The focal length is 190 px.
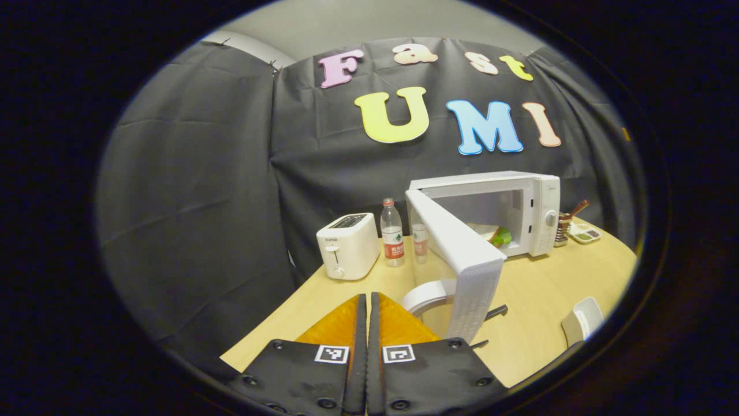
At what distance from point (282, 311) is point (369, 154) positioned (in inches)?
29.67

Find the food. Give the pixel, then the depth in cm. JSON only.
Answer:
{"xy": [492, 234], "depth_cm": 44.2}

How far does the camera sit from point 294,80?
31.64 inches

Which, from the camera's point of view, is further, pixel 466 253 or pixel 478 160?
pixel 478 160

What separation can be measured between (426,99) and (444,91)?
0.120 meters

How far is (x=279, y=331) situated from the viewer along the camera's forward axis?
0.302m

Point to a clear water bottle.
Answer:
[393,241]

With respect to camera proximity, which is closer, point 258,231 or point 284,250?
point 258,231

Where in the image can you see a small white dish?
[582, 319]

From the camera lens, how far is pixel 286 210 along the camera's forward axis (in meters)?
0.897

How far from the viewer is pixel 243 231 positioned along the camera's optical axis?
2.194 feet

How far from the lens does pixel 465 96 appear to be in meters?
0.660

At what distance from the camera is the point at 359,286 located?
48.7 centimetres

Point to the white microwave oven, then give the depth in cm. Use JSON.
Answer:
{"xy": [508, 211], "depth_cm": 46.0}

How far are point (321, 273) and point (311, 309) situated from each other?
8.01 inches

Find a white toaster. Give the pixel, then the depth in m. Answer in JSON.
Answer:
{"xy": [347, 253], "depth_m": 0.499}

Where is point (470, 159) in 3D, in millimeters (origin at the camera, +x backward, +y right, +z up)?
(-717, 454, 264)

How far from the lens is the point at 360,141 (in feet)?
2.566

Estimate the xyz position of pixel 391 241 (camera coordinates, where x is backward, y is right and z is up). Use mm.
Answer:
(-575, 68, -108)

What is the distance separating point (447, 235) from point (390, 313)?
0.305ft

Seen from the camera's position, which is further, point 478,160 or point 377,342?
point 478,160

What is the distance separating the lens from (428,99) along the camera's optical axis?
70.8 cm
